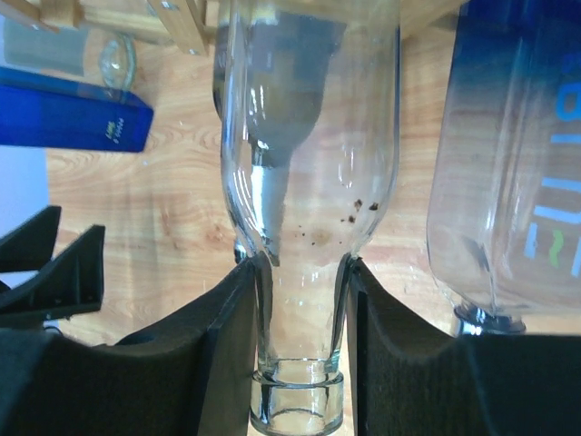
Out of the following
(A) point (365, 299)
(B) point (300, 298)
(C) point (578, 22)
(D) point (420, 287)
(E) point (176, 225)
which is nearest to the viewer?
(A) point (365, 299)

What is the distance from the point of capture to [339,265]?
12.7 cm

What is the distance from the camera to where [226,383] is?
90 mm

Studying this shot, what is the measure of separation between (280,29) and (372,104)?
0.039 meters

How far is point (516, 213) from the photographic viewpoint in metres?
0.179

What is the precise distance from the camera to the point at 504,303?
0.171 metres

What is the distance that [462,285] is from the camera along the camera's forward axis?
187 millimetres

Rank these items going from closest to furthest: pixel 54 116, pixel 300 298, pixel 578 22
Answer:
pixel 300 298, pixel 578 22, pixel 54 116

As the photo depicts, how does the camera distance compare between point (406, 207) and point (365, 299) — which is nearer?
point (365, 299)

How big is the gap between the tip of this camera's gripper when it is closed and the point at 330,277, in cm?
2.4

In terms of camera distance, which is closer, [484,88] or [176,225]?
[484,88]

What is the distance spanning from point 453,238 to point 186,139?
0.330 m

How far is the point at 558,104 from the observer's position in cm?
17.6

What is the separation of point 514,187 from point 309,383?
13.5 centimetres

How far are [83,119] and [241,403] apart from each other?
0.403m

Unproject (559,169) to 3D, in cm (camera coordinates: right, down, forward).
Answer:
(12.8, -2.3, 17.5)

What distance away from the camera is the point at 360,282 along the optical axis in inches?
4.43

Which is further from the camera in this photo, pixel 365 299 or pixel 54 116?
pixel 54 116

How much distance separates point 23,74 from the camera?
1.292 feet

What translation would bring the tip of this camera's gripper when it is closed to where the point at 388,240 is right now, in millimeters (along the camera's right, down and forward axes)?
(70, -2, 147)

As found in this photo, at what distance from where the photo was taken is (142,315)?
0.525m

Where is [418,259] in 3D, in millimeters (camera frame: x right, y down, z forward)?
(95, 31, 283)

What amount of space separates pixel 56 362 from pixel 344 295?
99 mm

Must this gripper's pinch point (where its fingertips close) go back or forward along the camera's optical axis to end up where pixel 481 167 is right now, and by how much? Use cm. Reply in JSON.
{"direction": "forward", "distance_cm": 3.8}

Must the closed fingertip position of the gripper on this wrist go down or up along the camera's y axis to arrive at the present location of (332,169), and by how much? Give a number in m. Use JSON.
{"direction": "up", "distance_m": 0.035}

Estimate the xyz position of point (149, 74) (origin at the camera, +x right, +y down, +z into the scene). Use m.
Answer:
(-0.166, -0.169, 0.473)

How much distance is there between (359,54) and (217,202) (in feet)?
1.003
